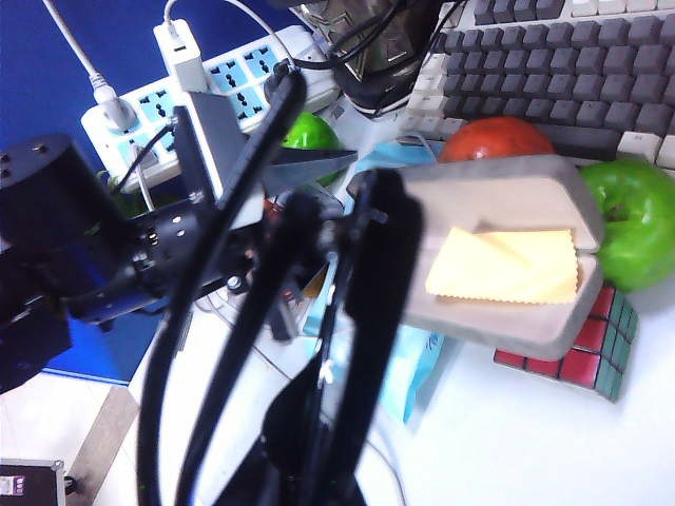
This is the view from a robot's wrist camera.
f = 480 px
Can u tell how long the yellow cloth at (493,266) is
Report lengths in meters. No need to be exact.
0.08

Can you estimate how wide the yellow cloth at (493,266) actually is, in meters? No need to be exact.
0.04

depth from camera for the keyboard at (582,69)
Report lengths in meters. No need to be exact.
0.34

what is distance of the yellow cloth at (493,266) to the camera
Report lengths in meters. No need to be exact.
0.29

